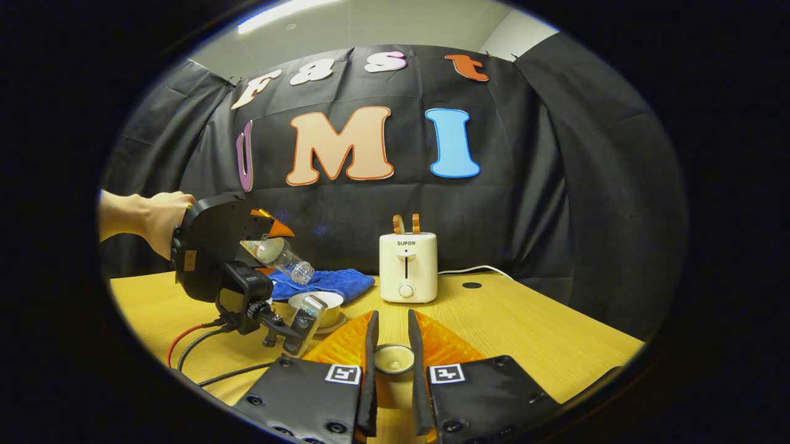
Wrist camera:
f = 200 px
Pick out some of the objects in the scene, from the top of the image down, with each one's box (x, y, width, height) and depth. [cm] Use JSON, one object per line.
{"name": "orange letter", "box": [286, 106, 108, 80], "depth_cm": 60.3}
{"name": "blue letter", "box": [425, 109, 55, 69], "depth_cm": 59.9}
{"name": "white toaster", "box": [379, 232, 59, 71], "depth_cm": 39.8}
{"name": "blue towel", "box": [268, 269, 107, 34], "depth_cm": 44.5}
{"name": "white bowl", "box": [288, 291, 56, 38], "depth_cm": 26.2}

